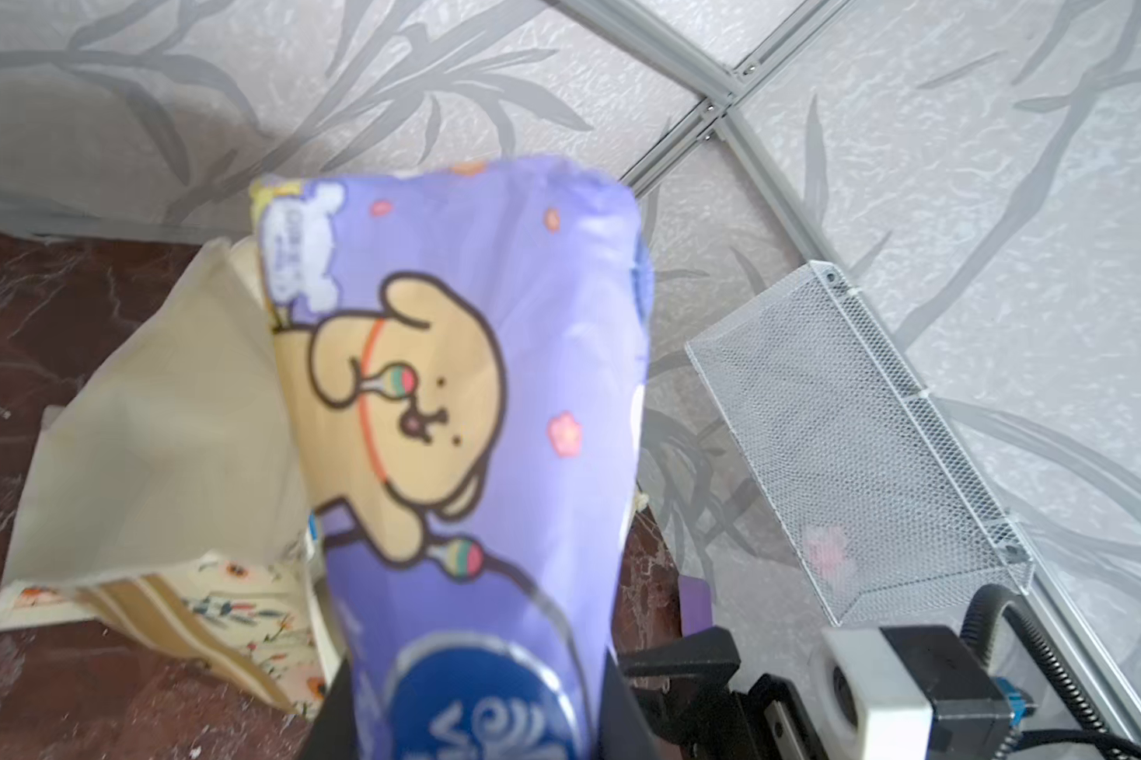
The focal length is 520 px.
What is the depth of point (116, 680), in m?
0.36
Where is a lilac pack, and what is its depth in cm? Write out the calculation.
Location: (459, 291)
Endpoints: (312, 503), (634, 473)
Span in the image = √((634 - 312)² + (503 - 473)²) = 323 px
Physical span ≈ 3.7 cm
Distance from the camera = focal length · physical span / span in the image = 520 · 3.7 / 323 = 6.0 cm
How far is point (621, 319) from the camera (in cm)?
6.2
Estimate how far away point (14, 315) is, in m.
0.42
